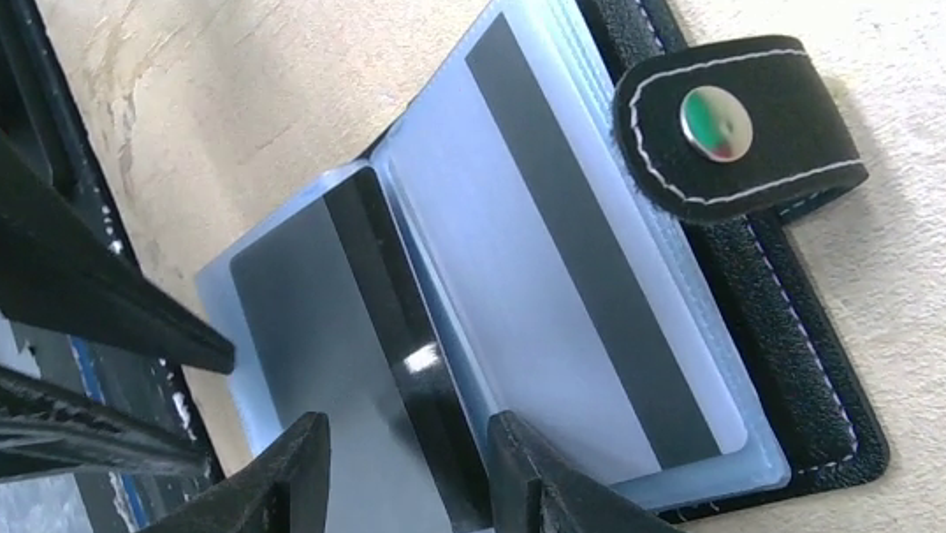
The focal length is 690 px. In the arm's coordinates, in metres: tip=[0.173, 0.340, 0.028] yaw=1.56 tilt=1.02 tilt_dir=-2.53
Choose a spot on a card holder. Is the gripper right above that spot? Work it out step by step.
Card holder: at (822, 419)
Going straight down, the gripper lands at: (430, 418)
Error right in the image ~ 0.076 m
Error up in the image ~ 0.010 m
Image right, in the arm's axes = (cos(yaw), sin(yaw)) = (cos(1.56), sin(1.56)) = (0.011, 1.000)
Image up, in the arm's axes = (-sin(yaw), cos(yaw)) = (-1.000, 0.011)
Move = error right * image right + error up * image up = 0.076 * (0.011, 1.000) + 0.010 * (-1.000, 0.011) = (-0.009, 0.076) m
Goal = tip + move = (0.173, 0.340) + (-0.009, 0.076) = (0.164, 0.416) m
Length of the move = sqrt((-0.009)**2 + 0.076**2) = 0.077 m
Lined up (within 0.02 m)? 0.077 >= 0.02, so no
